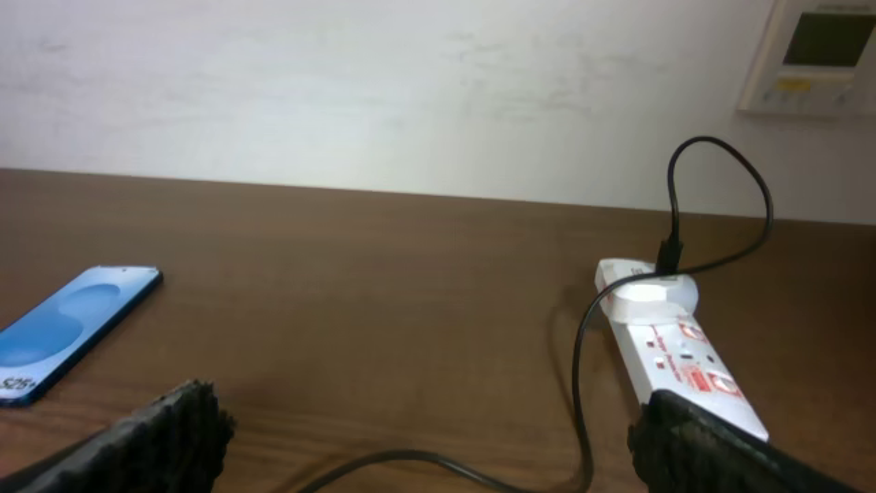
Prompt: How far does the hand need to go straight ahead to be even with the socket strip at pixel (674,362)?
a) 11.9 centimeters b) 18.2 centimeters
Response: b

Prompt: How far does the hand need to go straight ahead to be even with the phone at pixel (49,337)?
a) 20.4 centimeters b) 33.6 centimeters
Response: a

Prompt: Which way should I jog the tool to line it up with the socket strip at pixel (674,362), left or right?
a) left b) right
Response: b

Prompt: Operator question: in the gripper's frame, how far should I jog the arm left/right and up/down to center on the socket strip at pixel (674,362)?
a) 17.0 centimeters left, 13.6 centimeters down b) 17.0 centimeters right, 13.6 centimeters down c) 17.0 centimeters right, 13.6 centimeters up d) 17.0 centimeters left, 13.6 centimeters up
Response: b

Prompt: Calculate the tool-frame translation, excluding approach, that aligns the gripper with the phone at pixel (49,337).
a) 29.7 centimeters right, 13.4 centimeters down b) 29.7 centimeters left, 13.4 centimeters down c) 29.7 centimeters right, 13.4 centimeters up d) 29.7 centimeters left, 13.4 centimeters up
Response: b

